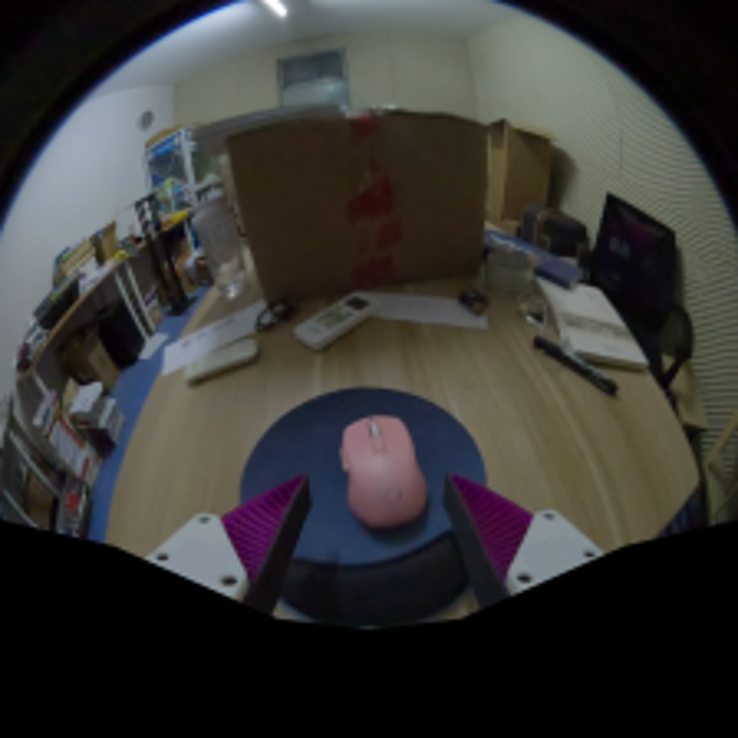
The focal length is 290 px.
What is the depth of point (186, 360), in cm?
40.3
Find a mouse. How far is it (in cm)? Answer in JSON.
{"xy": [387, 489], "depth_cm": 20.1}
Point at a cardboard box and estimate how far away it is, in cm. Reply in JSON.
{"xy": [327, 205], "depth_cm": 38.2}
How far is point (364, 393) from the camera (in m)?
0.320
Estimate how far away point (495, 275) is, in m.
0.461
